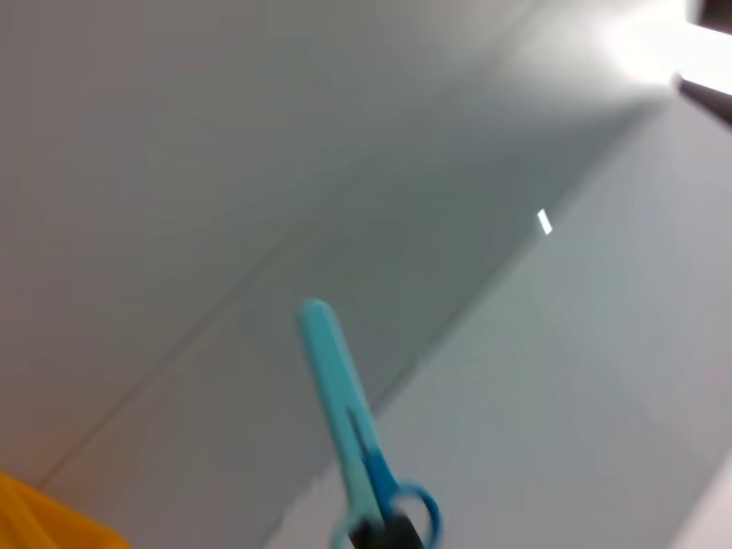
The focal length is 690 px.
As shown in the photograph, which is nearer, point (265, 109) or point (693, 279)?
point (265, 109)

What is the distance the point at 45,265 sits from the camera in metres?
0.419

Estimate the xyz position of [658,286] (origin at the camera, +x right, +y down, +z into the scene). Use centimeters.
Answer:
(41.0, 1.3, 96.1)

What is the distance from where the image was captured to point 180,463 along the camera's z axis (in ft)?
2.079

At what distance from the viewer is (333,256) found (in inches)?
26.42

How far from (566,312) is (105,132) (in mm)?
702

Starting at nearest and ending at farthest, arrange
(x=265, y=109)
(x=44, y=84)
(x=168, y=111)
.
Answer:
(x=44, y=84)
(x=168, y=111)
(x=265, y=109)

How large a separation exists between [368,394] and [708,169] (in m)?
0.598

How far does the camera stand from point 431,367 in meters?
0.918

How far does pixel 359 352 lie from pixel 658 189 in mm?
519

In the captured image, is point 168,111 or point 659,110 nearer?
point 168,111

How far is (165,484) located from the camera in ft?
2.073

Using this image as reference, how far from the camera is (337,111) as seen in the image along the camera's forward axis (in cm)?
56.5

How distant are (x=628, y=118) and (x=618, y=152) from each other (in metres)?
0.068

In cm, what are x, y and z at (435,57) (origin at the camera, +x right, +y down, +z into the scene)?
(7.1, -20.2, 64.2)

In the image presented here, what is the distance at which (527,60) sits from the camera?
2.617 ft

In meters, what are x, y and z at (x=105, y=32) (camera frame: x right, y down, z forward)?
(-0.135, -0.131, 0.376)

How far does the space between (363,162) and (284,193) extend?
0.330 ft

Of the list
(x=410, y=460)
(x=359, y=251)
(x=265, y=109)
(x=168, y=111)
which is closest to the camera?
(x=168, y=111)

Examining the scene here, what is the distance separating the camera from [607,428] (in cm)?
89.8

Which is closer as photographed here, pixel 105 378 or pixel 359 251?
pixel 105 378

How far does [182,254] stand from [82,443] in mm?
160

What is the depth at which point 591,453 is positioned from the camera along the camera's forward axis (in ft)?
2.914
